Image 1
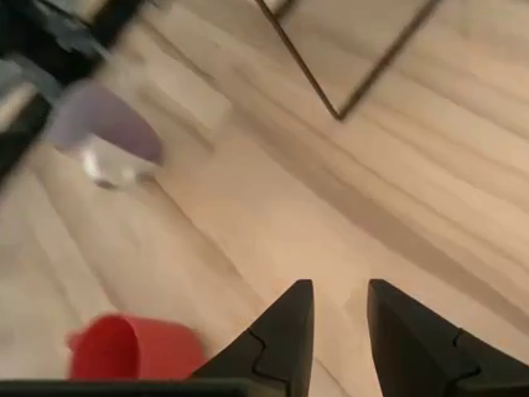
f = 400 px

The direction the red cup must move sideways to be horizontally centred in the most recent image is right.
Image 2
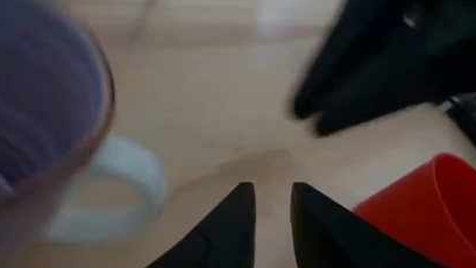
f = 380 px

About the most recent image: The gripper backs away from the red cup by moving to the left.
